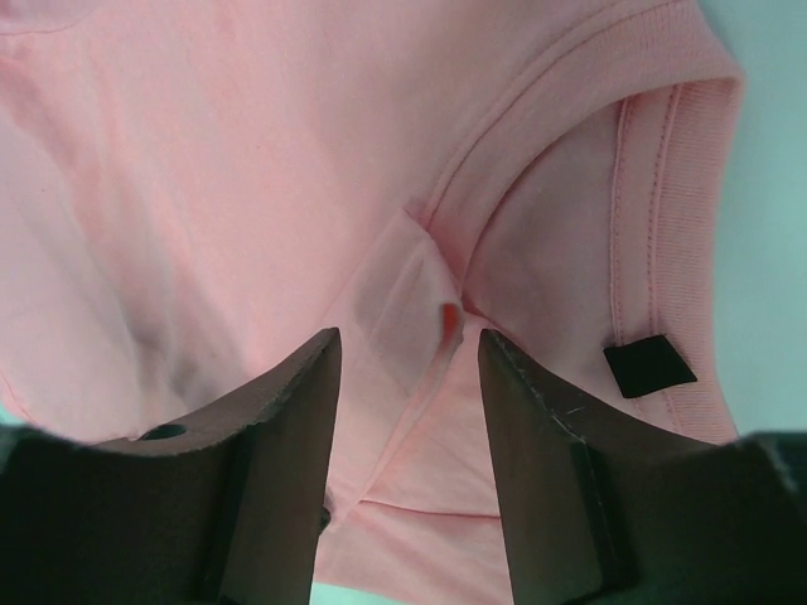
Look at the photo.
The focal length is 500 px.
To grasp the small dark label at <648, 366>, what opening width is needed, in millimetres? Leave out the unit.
18
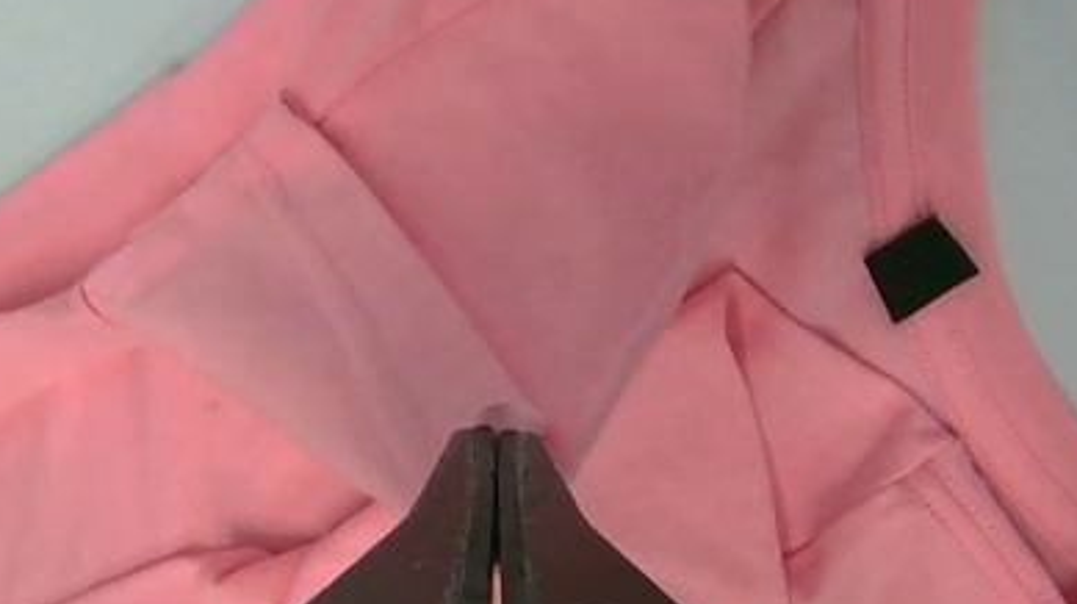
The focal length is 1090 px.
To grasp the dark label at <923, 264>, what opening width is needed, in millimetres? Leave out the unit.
19
